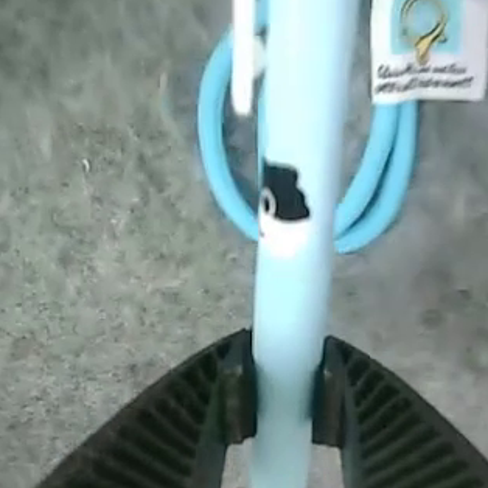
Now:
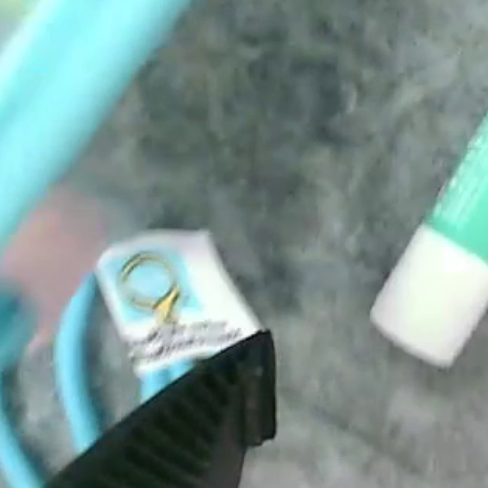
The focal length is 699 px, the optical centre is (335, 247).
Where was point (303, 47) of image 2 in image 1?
out of view
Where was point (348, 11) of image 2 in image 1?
out of view
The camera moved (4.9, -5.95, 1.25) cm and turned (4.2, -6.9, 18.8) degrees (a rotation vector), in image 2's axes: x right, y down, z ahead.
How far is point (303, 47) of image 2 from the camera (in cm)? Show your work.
Match in image 1: out of view, so can't triangulate
Depth by eye ≈ 14.5 cm
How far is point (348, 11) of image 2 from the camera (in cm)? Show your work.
Match in image 1: out of view, so can't triangulate
Depth by eye ≈ 14.4 cm
